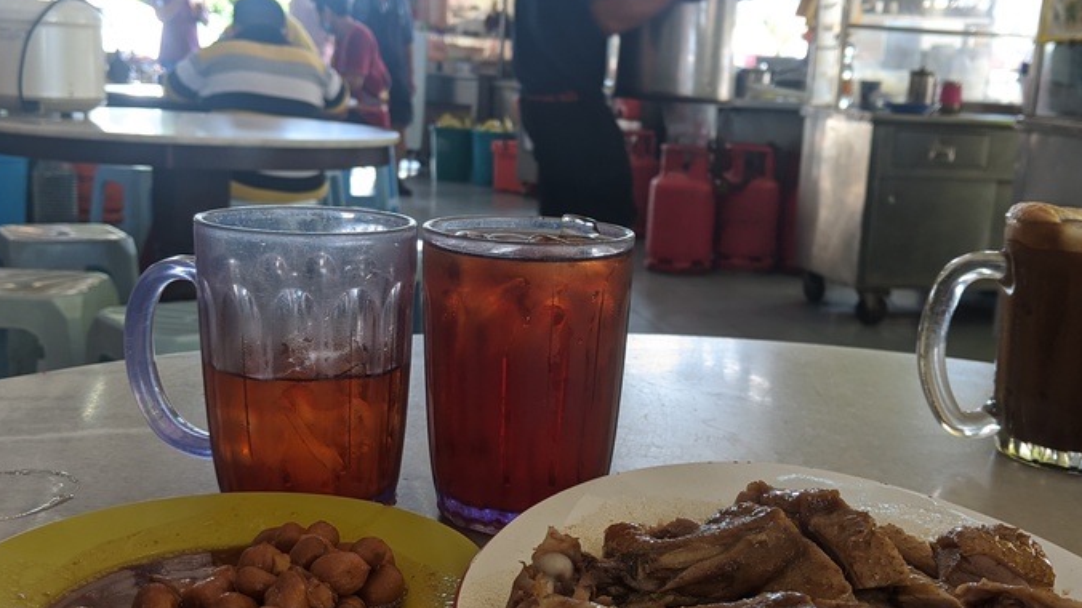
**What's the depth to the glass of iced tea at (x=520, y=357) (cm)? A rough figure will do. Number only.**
64

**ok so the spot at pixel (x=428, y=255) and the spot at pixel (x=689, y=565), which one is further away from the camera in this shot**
spot at pixel (x=428, y=255)

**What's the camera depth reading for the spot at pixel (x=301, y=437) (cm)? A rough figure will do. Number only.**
65

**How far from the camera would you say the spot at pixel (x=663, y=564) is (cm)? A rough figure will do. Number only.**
55

